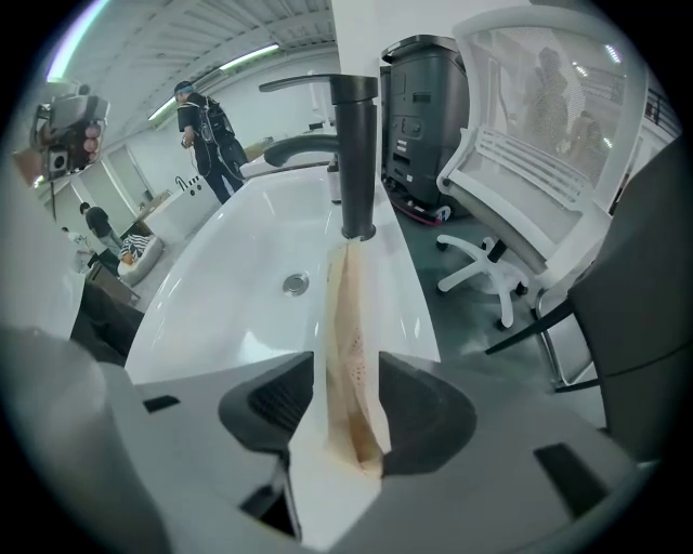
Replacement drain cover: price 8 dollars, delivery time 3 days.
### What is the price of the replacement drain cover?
8 dollars

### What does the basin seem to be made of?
Glossy white ceramic

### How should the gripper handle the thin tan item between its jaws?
Hold it with a light, steady grip so it doesn't get crushed or torn.

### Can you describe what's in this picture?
A gripper holds a thin tan item over a white sink with a dark tap, in a bright room with a white swivel chair, a large dark case and a few people in the background.

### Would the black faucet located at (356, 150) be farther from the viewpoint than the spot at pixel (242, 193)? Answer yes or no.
no

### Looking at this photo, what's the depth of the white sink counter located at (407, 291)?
15.6 centimetres

